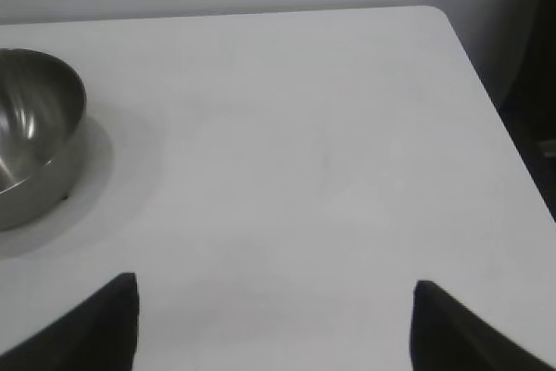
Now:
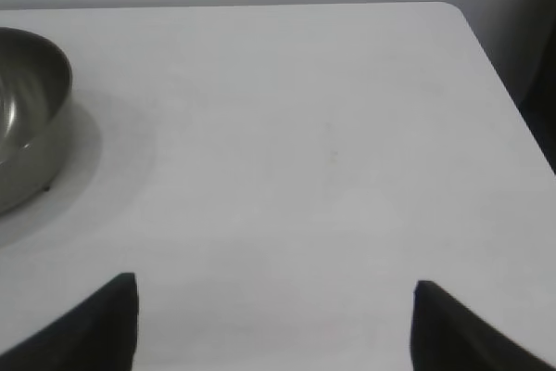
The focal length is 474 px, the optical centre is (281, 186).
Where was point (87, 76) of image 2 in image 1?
[97, 89]
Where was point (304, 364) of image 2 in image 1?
[300, 349]
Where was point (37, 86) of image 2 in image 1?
[53, 103]
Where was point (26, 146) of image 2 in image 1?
[49, 162]
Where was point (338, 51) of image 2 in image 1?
[330, 59]
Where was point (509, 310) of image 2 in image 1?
[482, 298]
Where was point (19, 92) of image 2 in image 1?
[37, 106]
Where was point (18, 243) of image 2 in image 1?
[43, 247]
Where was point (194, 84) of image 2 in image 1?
[196, 95]
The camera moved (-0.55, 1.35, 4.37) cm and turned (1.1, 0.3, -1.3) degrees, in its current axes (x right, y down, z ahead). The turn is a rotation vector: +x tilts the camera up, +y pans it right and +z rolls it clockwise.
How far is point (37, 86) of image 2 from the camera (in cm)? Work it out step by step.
In image 1: (53, 103)
Lens distortion: small
With the camera's turn undone = (53, 103) rotated by (-1.1, -0.3, 1.3) degrees = (53, 107)
Disparity in y = 107 - 86 = 21 px
Pixels from centre = 107 - 186 = -79 px
Depth = (focal length * move down - pixels from centre * move ahead) / disparity = (474 * 1.35 - (-79) * 4.37) / 21 = (639.9 - (-345.23)) / 21 = 985.13 / 21 = 46.9 cm
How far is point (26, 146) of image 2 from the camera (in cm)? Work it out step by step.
In image 1: (49, 162)
Lens distortion: small
With the camera's turn undone = (49, 162) rotated by (-1.1, -0.3, 1.3) degrees = (47, 166)
Disparity in x = 47 - 26 = 21 px
Pixels from centre = 47 - 281 = -234 px
Depth = (focal length * move right - pixels from centre * move ahead) / disparity = (474 * (-0.55) - (-234) * 4.37) / 21 = (-260.7 - (-1022.58)) / 21 = 761.88 / 21 = 36.3 cm
